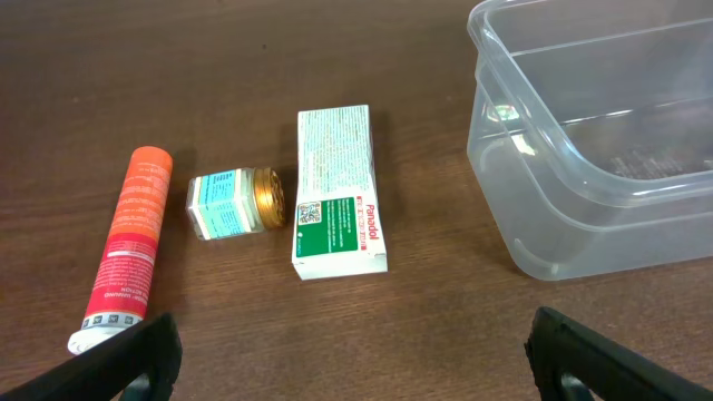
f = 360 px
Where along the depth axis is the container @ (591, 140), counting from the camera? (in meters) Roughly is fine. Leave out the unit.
0.26
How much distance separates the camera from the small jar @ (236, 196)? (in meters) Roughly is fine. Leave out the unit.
0.21
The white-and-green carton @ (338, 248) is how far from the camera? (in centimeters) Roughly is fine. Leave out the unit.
20
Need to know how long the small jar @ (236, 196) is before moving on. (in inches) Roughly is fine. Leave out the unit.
2
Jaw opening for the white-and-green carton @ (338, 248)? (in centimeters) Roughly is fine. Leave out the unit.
5
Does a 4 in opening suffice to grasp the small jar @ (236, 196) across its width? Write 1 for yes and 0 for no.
1
